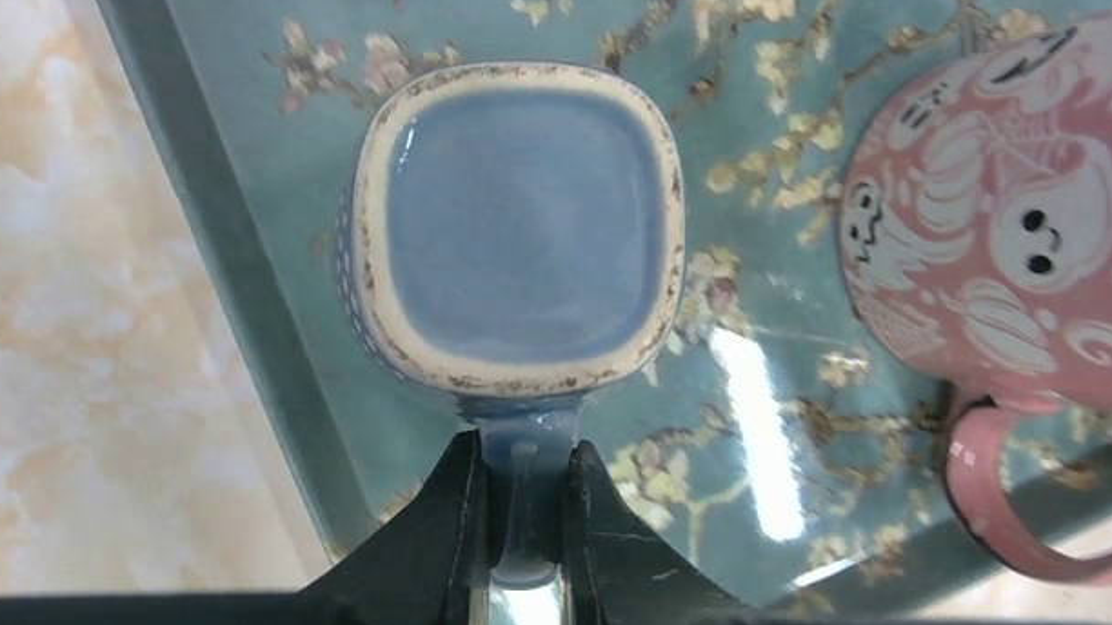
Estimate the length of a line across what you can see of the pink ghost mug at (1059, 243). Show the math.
Actual span ~ 11.9 cm
Endpoints: (1059, 29), (1059, 578)
Span in pixels = 578 - 29 = 549 px
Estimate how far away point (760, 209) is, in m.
0.20
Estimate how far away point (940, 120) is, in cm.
17.4
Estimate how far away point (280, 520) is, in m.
0.19
